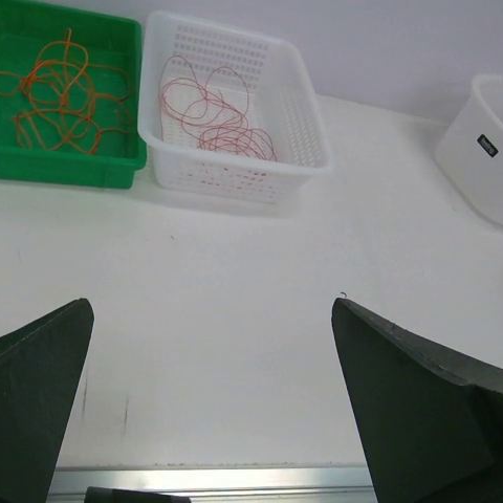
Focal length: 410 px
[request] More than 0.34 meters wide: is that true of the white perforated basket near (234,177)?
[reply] Nope
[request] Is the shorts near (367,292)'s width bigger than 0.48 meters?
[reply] Not in the image
